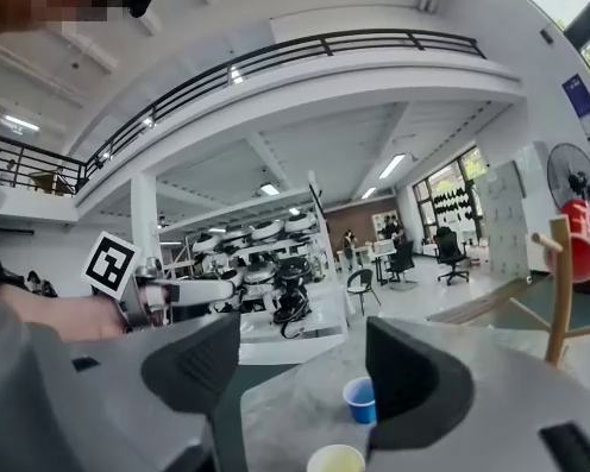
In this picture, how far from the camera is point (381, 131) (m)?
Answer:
2.45 metres
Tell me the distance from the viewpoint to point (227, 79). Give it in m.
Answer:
1.76 metres
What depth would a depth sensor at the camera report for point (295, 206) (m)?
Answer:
2.10 metres
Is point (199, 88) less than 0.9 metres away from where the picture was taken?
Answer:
no
